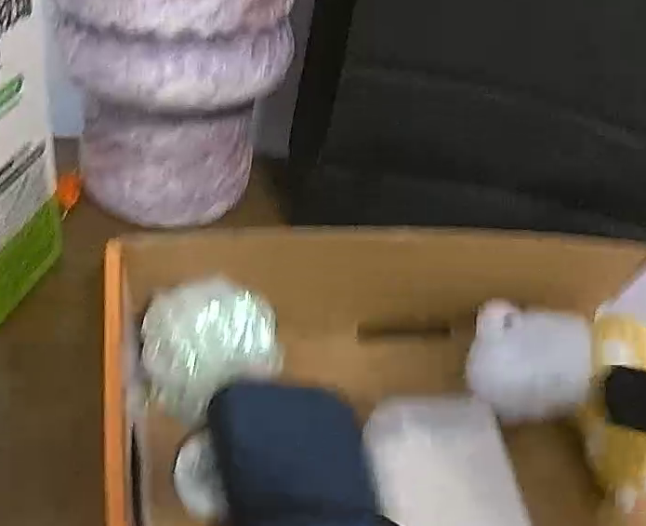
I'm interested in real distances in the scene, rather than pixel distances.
Input: Let me check the distance from pixel x=477, y=338 to pixel x=448, y=361.
Output: Around 35 mm.
Input: Let me check the distance from pixel x=323, y=59 to pixel x=613, y=384.
Output: Around 253 mm.
Input: Let me check the distance from pixel x=127, y=231 to pixel x=46, y=433.
Output: Around 144 mm.
Input: Estimate the depth separation of pixel x=323, y=59 relative to pixel x=46, y=433.
Output: Around 83 mm.
Input: Which one is farther, camera-wise: pixel x=613, y=384 or pixel x=334, y=250?
Output: Pixel x=334, y=250.
Input: How far from the camera would you say pixel x=448, y=361 is?
Output: Around 377 mm.
Input: pixel x=477, y=338 further from lens than pixel x=127, y=231
Output: No.
